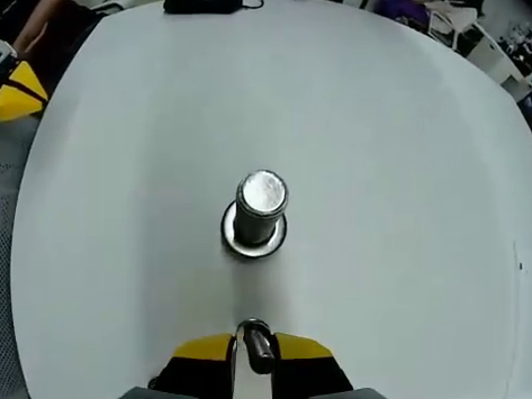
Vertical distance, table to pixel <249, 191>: 6.7 centimeters
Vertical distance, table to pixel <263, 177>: 6.8 centimeters
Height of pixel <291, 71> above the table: 0.0 centimeters
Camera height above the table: 14.3 centimeters
